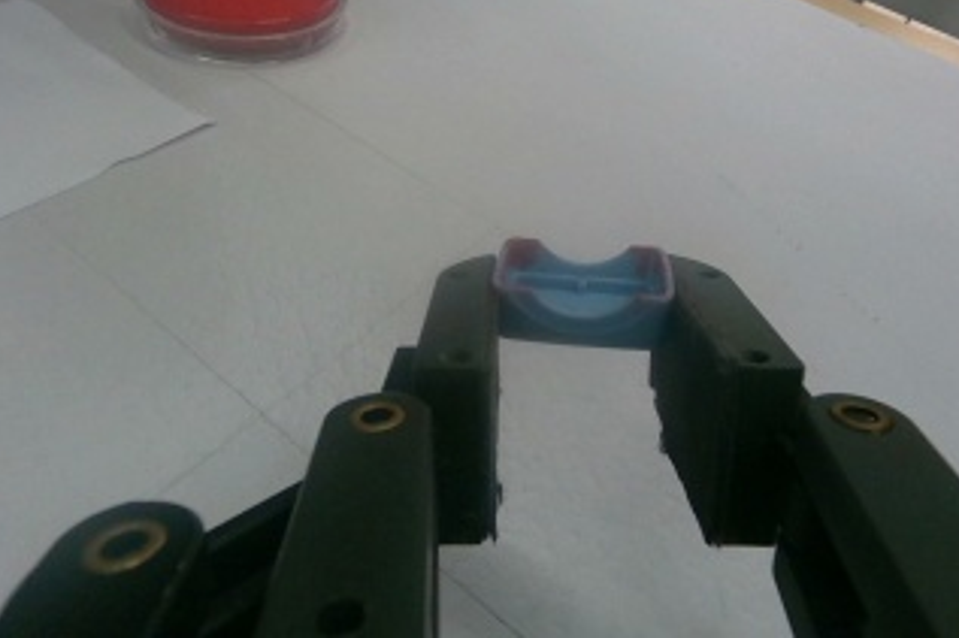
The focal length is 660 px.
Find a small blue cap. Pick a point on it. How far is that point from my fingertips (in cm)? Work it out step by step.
Where the fingertips would meet: at (570, 324), depth ≈ 11.2 cm
Small blue cap: at (582, 288), depth ≈ 8.3 cm
Forward = object depth - fingertip depth = 8.3 - 11.2 = -2.9 cm
Right of the fingertips ≈ -0.1 cm
Down from the fingertips ≈ -0.7 cm
Distance = √(forward² + right² + down²) = √((-2.9)² + (-0.1)² + (-0.7)²) = 3.0 cm
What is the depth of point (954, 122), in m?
0.32
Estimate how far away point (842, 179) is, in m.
0.26
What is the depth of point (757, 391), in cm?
6.9
